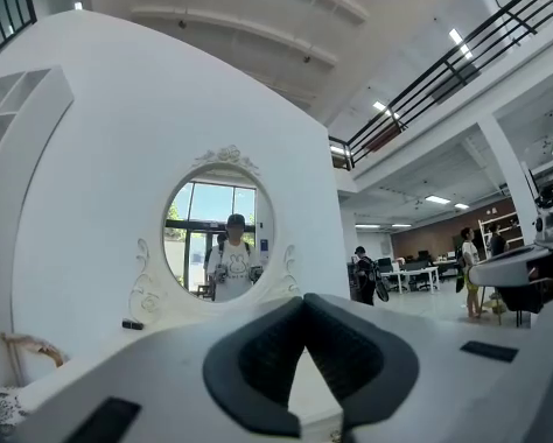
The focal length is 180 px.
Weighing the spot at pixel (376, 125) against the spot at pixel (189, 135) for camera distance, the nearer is the spot at pixel (189, 135).
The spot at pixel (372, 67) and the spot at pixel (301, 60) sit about 1.84 metres from each other.
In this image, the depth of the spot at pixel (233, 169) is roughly 0.79 metres.
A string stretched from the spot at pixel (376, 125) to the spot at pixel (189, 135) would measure 3.64 metres.
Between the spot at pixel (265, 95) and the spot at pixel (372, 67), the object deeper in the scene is the spot at pixel (372, 67).
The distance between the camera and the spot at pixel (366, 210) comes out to 4.61 metres.
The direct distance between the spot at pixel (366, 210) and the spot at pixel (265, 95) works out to 4.51 metres.
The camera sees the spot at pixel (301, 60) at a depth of 3.47 metres.
